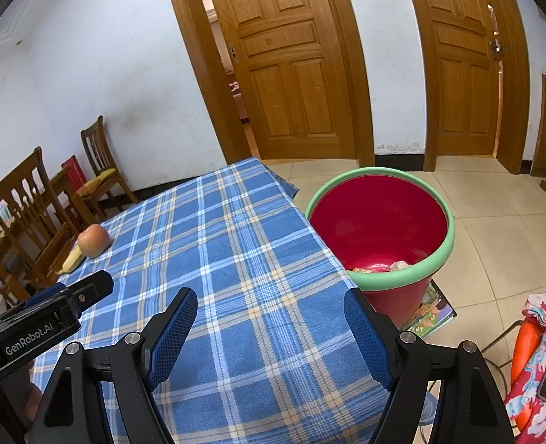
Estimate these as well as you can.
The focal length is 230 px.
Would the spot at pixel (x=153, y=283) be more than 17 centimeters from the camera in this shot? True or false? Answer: True.
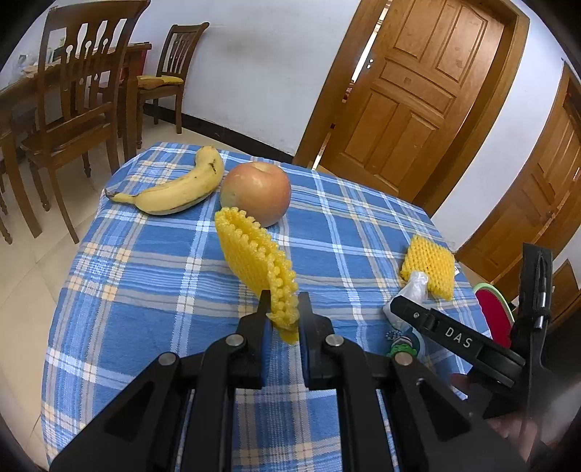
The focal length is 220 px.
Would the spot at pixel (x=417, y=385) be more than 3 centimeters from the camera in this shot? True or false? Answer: True.
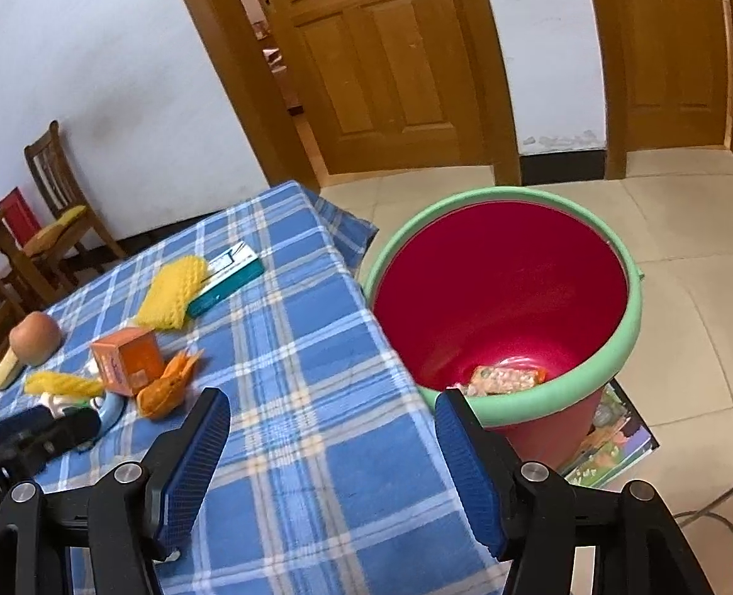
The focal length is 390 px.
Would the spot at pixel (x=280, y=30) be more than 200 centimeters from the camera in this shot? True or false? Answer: False.
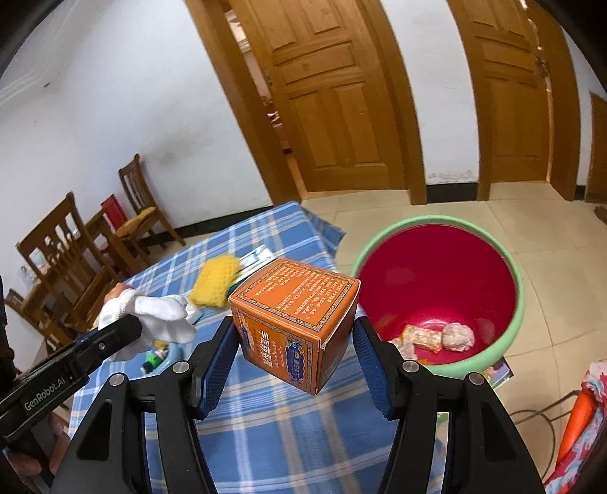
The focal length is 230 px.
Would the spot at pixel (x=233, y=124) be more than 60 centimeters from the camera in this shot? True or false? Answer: True.
